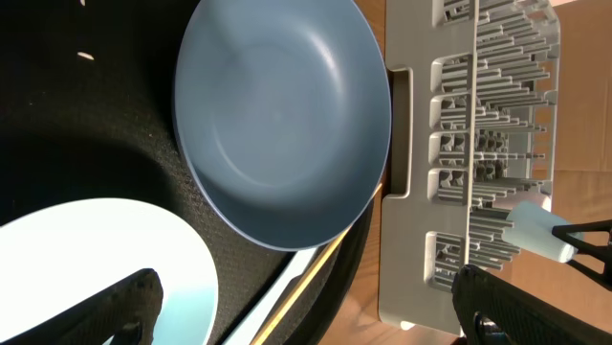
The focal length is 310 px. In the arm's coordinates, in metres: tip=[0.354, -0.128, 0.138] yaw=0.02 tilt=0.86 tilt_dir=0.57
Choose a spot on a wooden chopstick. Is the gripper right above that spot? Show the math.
Wooden chopstick: pixel (273, 322)
Spot straight below the gripper: (177, 229)
Offset right in the picture: about 0.093 m
Offset up in the picture: about -0.099 m
Picture right, in the arm's axes = (cos(yaw), sin(yaw)) = (cos(0.02), sin(0.02)) = (1.000, 0.020)
Picture up, in the arm's axes = (-sin(yaw), cos(yaw)) = (-0.020, 1.000)
Move = offset right * picture right + offset up * picture up = 0.093 * (1.000, 0.020) + (-0.099) * (-0.020, 1.000) = (0.095, -0.097) m
Target = tip + move = (0.354, -0.128) + (0.095, -0.097) = (0.449, -0.225) m
Distance to move = sqrt(0.095^2 + (-0.097)^2) = 0.136 m
Lined up (within 0.02 m)? 0.136 >= 0.02, so no
